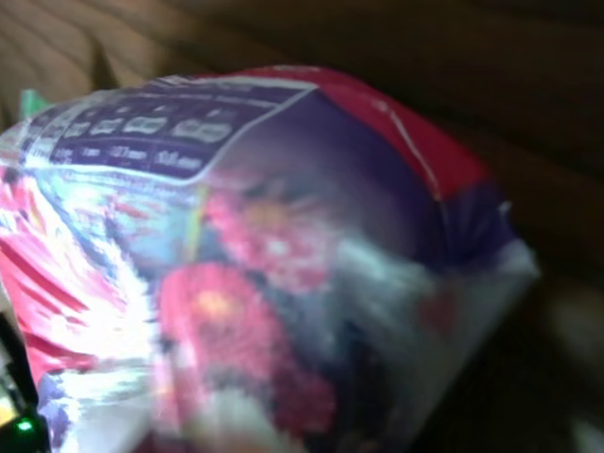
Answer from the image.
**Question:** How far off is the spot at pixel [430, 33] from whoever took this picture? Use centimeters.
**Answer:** 7.0

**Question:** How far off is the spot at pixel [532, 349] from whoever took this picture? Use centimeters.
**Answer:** 7.5

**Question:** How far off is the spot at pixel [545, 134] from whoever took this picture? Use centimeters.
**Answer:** 6.4

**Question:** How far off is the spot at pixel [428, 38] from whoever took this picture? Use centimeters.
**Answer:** 7.0

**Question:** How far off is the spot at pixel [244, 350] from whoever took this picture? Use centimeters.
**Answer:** 6.1

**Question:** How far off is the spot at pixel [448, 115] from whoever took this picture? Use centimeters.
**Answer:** 7.2

